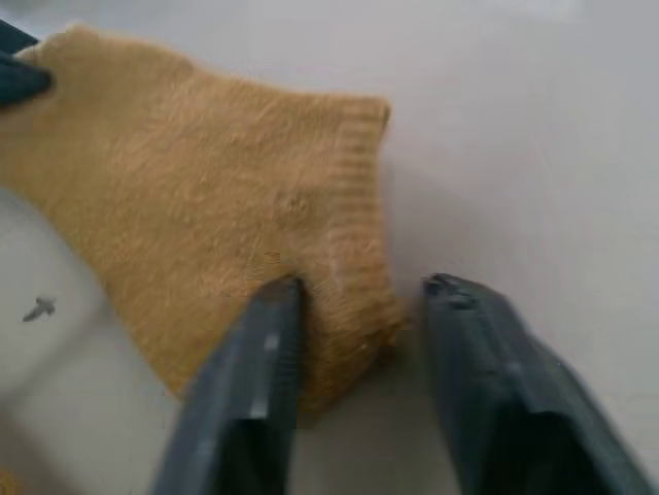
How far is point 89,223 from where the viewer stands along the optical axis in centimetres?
11.3

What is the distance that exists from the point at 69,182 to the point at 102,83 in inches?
1.55

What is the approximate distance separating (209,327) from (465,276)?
64 mm

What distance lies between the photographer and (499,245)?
0.11 m

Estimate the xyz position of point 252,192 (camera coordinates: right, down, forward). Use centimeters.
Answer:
(-1.9, -1.4, 10.8)

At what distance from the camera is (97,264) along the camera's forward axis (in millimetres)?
108

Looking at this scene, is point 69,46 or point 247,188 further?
point 69,46

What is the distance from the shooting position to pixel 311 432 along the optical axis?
87mm

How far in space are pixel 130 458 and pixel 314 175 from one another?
78mm

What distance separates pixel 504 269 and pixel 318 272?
48 millimetres

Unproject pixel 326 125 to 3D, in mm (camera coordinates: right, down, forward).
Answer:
(1, -32, 108)

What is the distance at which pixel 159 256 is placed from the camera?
106 mm

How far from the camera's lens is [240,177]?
111mm

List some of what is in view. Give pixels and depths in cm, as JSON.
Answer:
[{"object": "ribbed cuff", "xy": [366, 206], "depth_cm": 9.8}]

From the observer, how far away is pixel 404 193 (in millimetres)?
120

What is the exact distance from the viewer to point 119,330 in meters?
0.11

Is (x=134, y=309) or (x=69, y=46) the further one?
(x=69, y=46)

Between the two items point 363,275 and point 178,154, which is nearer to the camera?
point 363,275
